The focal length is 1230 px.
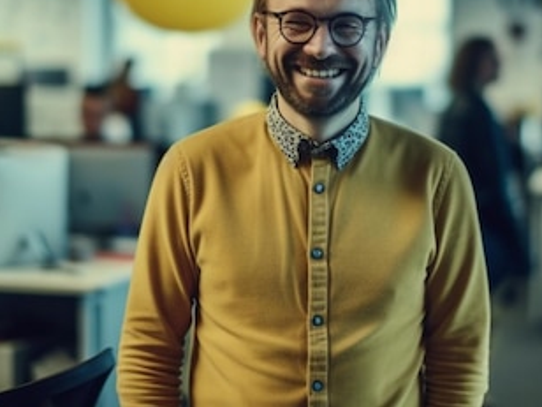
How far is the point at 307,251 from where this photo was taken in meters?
1.81

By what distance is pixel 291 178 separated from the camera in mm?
1830

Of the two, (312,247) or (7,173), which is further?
(7,173)

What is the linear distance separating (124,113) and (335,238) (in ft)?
24.9

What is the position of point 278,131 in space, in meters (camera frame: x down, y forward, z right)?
(-0.11, 1.83, 0.01)

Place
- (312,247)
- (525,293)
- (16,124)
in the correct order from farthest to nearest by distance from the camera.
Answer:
(525,293)
(16,124)
(312,247)

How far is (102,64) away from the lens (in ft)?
46.1

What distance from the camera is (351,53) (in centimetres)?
174

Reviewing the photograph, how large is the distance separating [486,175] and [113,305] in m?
1.45

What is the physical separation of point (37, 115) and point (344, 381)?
7.22m

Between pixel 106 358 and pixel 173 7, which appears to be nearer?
pixel 106 358

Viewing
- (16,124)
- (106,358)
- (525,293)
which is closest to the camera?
(106,358)

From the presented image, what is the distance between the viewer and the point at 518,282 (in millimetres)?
8255

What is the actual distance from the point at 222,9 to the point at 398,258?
2.62 meters

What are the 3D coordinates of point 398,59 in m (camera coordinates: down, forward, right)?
(-1.55, 13.17, 1.37)

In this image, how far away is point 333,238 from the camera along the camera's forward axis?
1.81 meters

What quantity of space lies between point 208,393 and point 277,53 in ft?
1.73

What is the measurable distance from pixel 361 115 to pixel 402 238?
20cm

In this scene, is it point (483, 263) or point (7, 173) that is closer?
point (483, 263)

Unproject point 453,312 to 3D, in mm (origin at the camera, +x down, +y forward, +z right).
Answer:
(168, 1898, 280)

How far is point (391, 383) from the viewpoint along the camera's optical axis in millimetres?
1871

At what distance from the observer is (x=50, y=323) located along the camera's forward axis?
4.42 m

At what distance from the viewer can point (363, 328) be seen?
182cm
